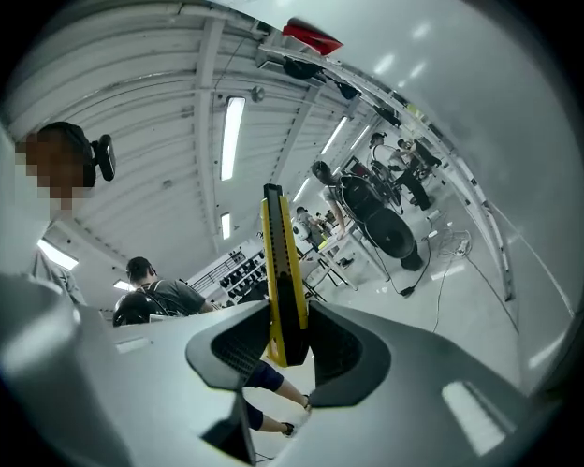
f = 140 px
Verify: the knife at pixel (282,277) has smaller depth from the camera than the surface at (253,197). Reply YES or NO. YES
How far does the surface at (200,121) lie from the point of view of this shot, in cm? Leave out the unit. 112.8
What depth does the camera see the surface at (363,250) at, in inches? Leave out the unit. 58.4
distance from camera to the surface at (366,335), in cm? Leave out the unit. 5.7
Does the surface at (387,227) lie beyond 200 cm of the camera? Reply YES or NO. NO
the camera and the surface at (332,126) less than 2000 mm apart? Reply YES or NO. NO
